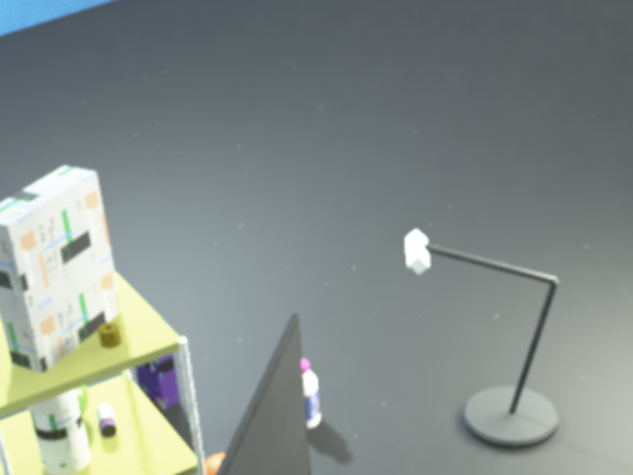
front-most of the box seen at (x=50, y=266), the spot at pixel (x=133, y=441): The box seen at (x=50, y=266)
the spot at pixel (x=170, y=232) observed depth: 2.51 metres
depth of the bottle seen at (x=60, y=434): 1.34 metres
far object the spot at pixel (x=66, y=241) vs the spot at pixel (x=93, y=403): The spot at pixel (x=93, y=403)
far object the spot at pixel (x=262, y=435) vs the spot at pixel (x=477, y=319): The spot at pixel (x=477, y=319)
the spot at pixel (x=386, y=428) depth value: 1.77 metres
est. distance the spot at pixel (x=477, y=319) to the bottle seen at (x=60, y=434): 1.00 metres
